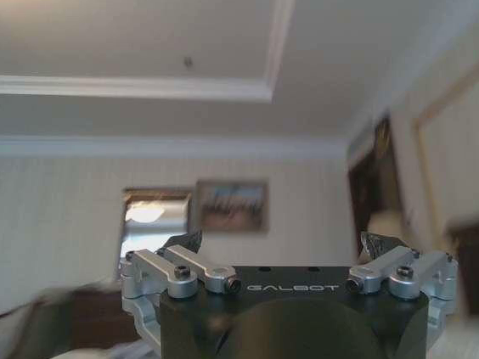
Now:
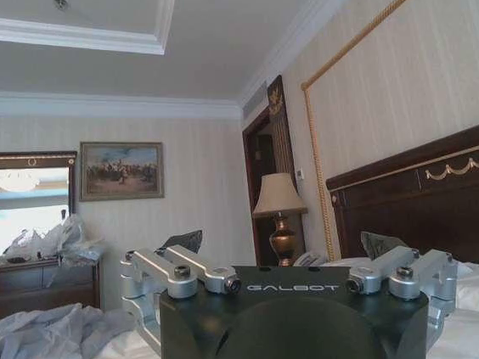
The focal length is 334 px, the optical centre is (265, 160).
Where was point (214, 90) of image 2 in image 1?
[318, 129]
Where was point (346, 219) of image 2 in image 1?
[470, 274]
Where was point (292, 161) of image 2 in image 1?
[401, 203]
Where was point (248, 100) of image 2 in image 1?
[353, 139]
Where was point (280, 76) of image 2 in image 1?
[388, 113]
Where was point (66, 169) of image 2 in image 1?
[184, 203]
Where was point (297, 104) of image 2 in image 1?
[407, 143]
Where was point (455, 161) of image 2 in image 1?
out of view
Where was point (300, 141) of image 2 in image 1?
[411, 182]
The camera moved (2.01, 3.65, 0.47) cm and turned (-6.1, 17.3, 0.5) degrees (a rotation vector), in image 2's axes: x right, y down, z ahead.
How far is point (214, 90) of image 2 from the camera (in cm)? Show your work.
In image 1: (318, 129)
Lens distortion: small
With the camera's turn undone = (318, 129) rotated by (6.1, -17.3, -0.5) degrees = (216, 92)
Parallax in x = 216 - 214 = 2 px, too small to triangulate
Depth by eye ~ 375.5 cm
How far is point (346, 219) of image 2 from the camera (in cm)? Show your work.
In image 1: (470, 274)
Lens distortion: small
With the camera's turn undone = (470, 274) rotated by (6.1, -17.3, -0.5) degrees = (347, 223)
Parallax in y = 223 - 219 = 4 px, too small to triangulate
Depth by eye ~ 212.2 cm
